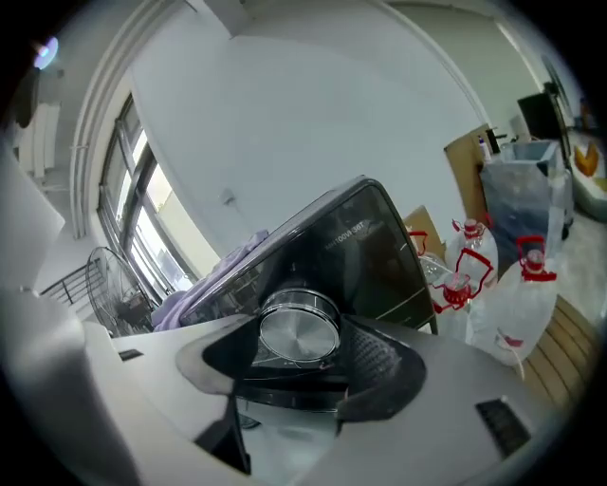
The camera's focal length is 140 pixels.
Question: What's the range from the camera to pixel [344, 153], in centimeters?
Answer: That's 67.4 centimeters.

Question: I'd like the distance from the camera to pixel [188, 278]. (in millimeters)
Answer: That's 1524 millimeters.

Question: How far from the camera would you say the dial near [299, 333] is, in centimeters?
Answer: Its depth is about 8.5 centimeters.

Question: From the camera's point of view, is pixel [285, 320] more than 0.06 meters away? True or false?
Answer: true

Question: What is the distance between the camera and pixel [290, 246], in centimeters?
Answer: 9.4 centimeters or so.

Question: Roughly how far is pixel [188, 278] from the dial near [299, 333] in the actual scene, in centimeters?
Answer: ~207.9 centimeters

